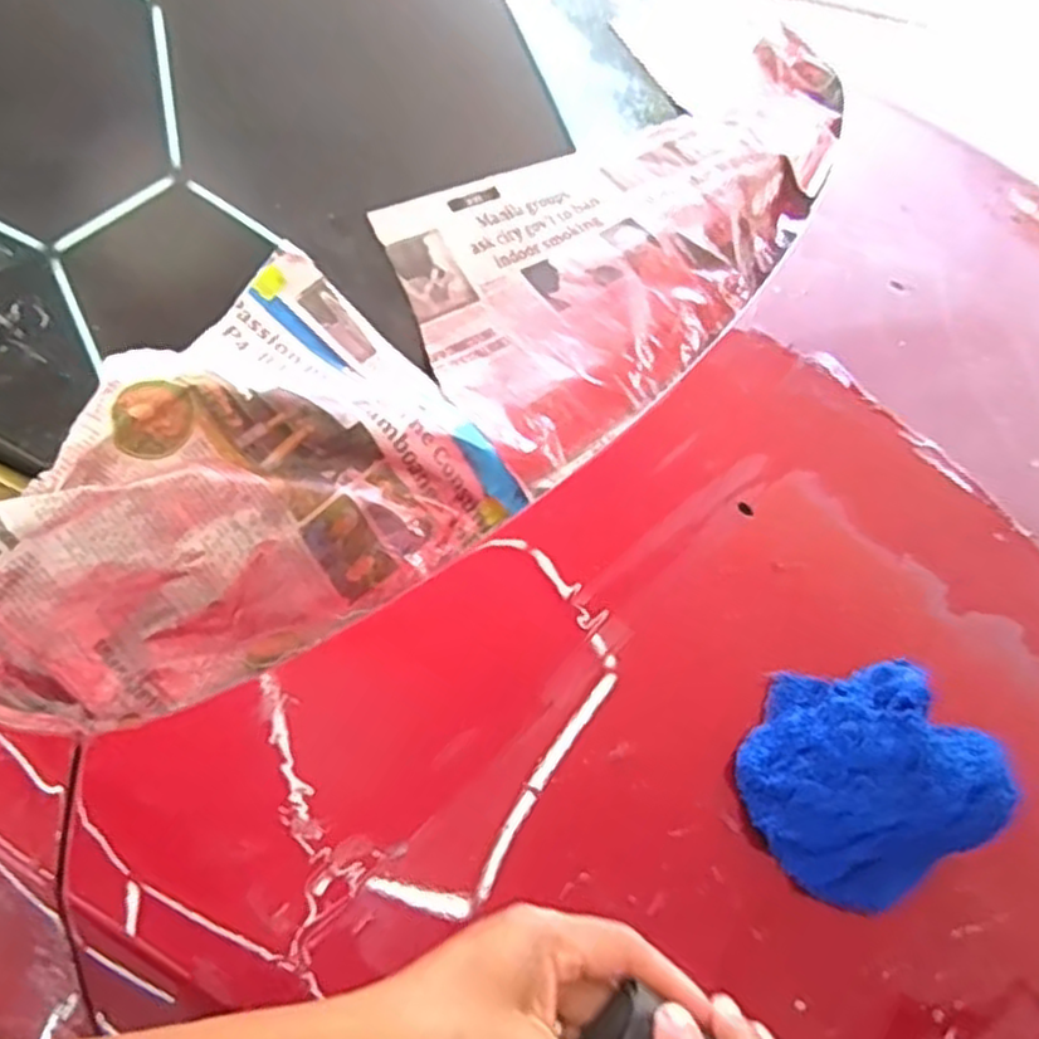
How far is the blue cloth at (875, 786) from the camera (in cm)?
53.9
